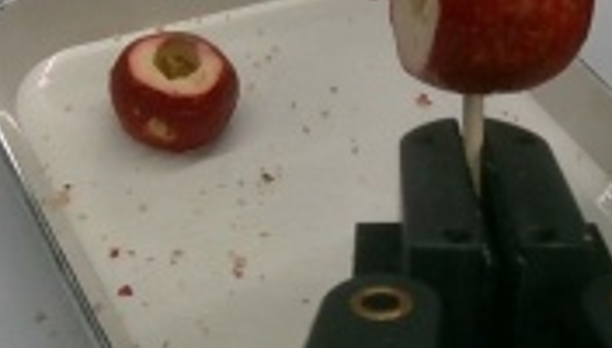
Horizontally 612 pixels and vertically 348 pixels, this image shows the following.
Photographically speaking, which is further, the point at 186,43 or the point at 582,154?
the point at 582,154

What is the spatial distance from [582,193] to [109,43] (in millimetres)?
134

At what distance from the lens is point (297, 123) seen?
199 millimetres

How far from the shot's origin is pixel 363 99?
209 mm

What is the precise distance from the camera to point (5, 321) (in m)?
0.156

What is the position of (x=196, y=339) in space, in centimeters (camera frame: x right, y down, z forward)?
(-2.1, 3.3, 15.7)

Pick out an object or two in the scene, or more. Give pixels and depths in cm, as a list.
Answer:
- thin wooden skewer [474,137]: 9.0 cm
- shallow metal tray [53,12]: 19.5 cm

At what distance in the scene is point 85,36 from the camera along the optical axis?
8.00 inches

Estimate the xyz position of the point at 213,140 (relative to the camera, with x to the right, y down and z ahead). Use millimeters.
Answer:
(-22, -8, 190)

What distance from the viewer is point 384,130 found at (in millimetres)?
203

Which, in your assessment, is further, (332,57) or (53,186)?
(332,57)

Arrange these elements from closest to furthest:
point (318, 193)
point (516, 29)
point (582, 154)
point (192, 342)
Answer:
point (516, 29) < point (192, 342) < point (318, 193) < point (582, 154)

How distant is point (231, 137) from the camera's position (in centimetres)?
19.2

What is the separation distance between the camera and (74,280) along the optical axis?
5.68 inches

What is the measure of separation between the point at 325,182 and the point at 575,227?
0.379 feet

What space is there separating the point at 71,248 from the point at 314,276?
0.169 feet

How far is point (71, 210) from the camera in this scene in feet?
0.564

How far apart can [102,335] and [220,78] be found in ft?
0.223
